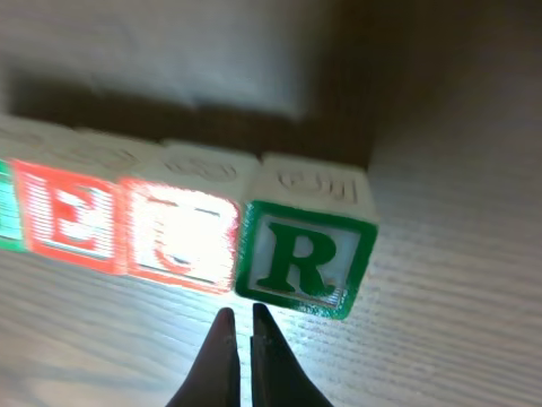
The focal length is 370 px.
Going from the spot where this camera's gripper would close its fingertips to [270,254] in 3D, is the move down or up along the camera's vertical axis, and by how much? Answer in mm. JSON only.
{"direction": "up", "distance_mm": 22}

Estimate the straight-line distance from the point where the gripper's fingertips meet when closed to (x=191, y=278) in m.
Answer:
0.018

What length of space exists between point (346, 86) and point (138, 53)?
59 millimetres

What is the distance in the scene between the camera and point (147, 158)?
99mm

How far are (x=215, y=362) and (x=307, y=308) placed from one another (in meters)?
0.033

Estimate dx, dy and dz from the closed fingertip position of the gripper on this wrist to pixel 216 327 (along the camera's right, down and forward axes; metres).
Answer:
(-0.002, -0.007, -0.013)

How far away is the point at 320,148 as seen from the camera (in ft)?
0.352

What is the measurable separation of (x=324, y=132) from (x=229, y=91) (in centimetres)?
2.9

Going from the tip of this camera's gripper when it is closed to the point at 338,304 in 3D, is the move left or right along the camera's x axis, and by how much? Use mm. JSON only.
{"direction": "right", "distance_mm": 26}

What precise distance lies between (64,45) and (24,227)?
0.180ft

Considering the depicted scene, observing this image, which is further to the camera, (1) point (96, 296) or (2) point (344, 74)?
(1) point (96, 296)

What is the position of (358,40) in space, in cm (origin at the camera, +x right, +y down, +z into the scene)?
(2.2, -4.1, 9.4)

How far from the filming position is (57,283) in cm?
14.7

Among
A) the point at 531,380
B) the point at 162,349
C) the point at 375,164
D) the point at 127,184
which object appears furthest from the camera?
the point at 162,349

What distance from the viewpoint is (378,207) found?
11.3cm

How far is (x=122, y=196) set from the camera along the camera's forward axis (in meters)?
0.087

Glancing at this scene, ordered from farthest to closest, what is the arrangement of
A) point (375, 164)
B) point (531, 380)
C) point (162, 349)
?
point (162, 349)
point (531, 380)
point (375, 164)

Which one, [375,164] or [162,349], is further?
[162,349]

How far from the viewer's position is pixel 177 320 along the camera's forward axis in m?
0.146

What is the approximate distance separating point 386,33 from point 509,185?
0.053 meters

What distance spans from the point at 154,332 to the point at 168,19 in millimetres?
121

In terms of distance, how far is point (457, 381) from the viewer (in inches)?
5.47

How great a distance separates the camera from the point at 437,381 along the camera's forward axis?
140mm

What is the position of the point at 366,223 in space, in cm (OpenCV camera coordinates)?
(2.0, 0.4, 8.2)

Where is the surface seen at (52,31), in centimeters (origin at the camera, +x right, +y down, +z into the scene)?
(-6.4, -5.1, 10.1)

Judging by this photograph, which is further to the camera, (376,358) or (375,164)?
(376,358)

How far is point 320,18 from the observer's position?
92mm
